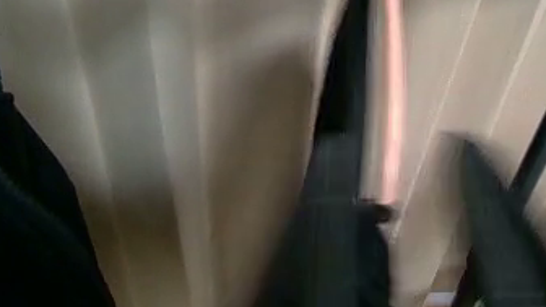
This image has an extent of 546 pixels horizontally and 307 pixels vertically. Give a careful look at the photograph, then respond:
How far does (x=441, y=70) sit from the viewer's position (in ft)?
2.139

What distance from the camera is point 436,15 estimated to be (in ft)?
1.918

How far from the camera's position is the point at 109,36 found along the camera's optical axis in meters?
0.467

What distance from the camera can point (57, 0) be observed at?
43.7cm

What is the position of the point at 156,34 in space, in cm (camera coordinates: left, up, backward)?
(9.9, 10.4, -48.5)

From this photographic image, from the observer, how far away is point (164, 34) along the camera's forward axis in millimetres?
488

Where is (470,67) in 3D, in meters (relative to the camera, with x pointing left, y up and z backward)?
(-0.264, 0.116, -0.673)

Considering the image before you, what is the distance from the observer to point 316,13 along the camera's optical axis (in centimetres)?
52.3

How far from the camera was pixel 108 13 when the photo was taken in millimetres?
455

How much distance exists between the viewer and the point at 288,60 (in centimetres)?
55.4

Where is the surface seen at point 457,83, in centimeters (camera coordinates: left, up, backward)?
(-25.0, 9.6, -68.4)

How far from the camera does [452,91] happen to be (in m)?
0.689
